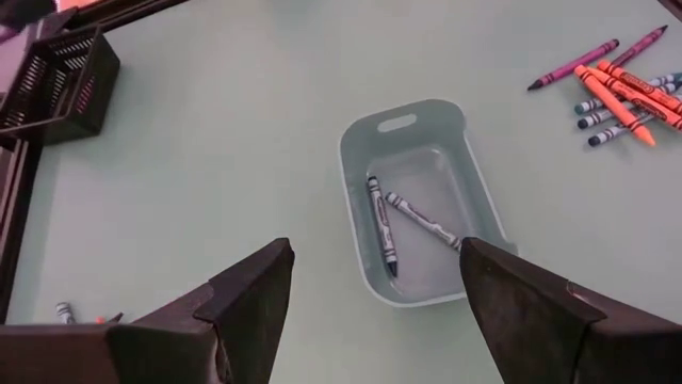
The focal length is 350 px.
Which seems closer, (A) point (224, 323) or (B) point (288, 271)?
(A) point (224, 323)

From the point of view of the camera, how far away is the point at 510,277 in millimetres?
78

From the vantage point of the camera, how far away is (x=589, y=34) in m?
0.34

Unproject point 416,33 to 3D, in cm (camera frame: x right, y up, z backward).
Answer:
(8.2, 18.4, -39.2)

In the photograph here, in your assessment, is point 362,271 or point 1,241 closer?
point 362,271

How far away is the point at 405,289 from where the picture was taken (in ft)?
0.91

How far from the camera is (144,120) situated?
0.44 m

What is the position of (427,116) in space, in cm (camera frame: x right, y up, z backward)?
(7.1, 6.6, -29.1)

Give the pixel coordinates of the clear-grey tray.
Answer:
(363, 144)

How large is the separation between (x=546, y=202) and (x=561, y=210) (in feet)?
0.04

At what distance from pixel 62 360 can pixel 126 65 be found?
0.58 metres

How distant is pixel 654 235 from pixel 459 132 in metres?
0.16

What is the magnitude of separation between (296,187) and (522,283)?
28.4 cm

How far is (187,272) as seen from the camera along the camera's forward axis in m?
0.33

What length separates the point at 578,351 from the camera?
0.06 metres

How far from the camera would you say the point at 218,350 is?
0.06 meters

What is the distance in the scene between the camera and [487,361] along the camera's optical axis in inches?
9.69

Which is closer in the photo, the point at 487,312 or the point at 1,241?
the point at 487,312
